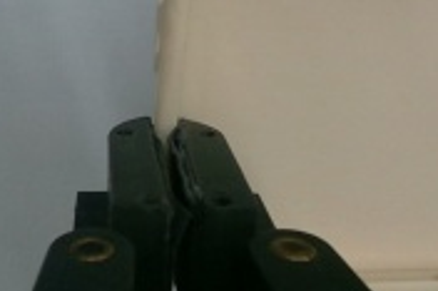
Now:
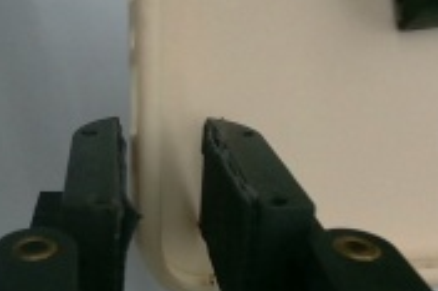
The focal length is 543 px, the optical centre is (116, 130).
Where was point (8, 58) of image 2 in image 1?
[34, 44]
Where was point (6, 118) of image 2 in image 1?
[31, 108]
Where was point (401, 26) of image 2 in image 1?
moved
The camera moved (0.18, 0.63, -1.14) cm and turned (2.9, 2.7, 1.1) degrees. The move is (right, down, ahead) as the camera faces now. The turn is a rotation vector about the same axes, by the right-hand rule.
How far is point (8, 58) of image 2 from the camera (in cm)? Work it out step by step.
Same point in image 1: (34, 44)
Lens distortion: small
Corrected for the turn = (34, 44) rotated by (-2.9, -2.7, -1.1) degrees = (7, 73)
Parallax in y = 73 - 58 = 15 px
Pixels from centre = 73 - 130 = -57 px
Depth = (focal length * move down - pixels from centre * move ahead) / parallax = (543 * 0.63 - (-57) * (-1.14)) / 15 = (342.09 - 64.98) / 15 = 277.11 / 15 = 18.5 cm
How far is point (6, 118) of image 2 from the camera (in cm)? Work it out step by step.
Same point in image 1: (31, 108)
Lens distortion: small
Corrected for the turn = (31, 108) rotated by (-2.9, -2.7, -1.1) degrees = (4, 137)
Parallax in y = 137 - 118 = 19 px
Pixels from centre = 137 - 130 = 7 px
Depth = (focal length * move down - pixels from centre * move ahead) / parallax = (543 * 0.63 - 7 * (-1.14)) / 19 = (342.09 - (-7.98)) / 19 = 350.07 / 19 = 18.4 cm
